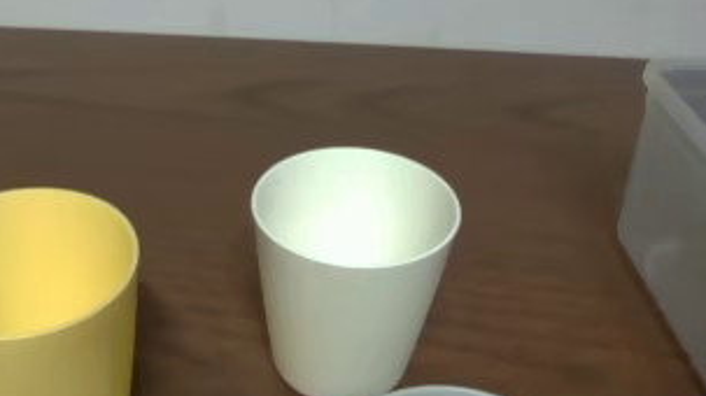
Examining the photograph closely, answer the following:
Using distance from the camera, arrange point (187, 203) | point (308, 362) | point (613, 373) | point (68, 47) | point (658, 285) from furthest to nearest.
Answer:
point (68, 47) → point (187, 203) → point (658, 285) → point (613, 373) → point (308, 362)

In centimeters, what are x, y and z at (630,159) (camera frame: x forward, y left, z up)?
(49.3, -17.5, 2.5)

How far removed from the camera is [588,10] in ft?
1.94

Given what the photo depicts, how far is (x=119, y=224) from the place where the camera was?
0.26 m

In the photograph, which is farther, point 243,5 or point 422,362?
point 243,5

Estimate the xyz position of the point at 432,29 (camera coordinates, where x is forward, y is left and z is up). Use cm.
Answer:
(59.5, -6.1, 13.2)

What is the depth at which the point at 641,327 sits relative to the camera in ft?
1.20

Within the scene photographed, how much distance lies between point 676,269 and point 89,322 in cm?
25.7

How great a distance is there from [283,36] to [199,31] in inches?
2.61

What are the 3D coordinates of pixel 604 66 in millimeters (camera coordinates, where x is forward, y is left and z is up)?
(605, -196, 104)

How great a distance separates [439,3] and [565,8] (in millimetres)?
97

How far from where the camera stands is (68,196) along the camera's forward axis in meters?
0.27

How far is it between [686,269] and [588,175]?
14.0 cm

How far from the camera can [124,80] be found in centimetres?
52.4

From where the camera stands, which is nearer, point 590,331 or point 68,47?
point 590,331

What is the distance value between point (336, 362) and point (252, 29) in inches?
14.44

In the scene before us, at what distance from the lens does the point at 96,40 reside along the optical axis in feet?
1.88

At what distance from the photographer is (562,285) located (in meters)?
0.39

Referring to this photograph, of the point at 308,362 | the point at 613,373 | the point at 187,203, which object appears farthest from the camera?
the point at 187,203

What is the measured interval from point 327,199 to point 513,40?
0.34m

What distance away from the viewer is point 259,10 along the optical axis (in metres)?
0.58

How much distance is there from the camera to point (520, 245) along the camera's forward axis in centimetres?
40.9

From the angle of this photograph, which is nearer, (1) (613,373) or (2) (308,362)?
(2) (308,362)
